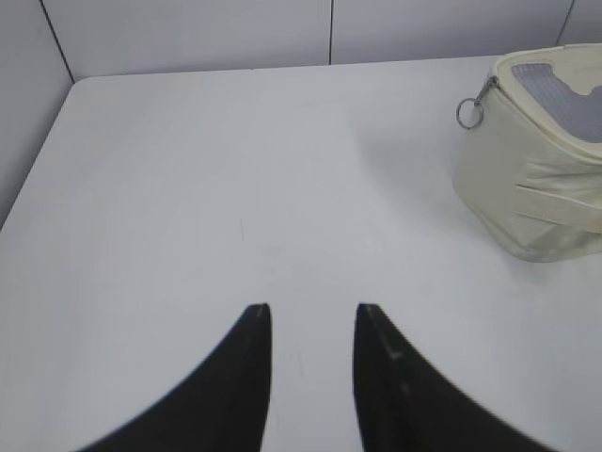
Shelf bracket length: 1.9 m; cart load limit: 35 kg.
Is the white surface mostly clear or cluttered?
mostly clear
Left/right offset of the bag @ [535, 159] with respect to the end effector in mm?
190 millimetres to the right, more or less.
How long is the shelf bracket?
1.9 m
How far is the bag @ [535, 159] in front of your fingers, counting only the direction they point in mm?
275 millimetres or so.
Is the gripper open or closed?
The gripper is open.
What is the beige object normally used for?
storing or carrying things
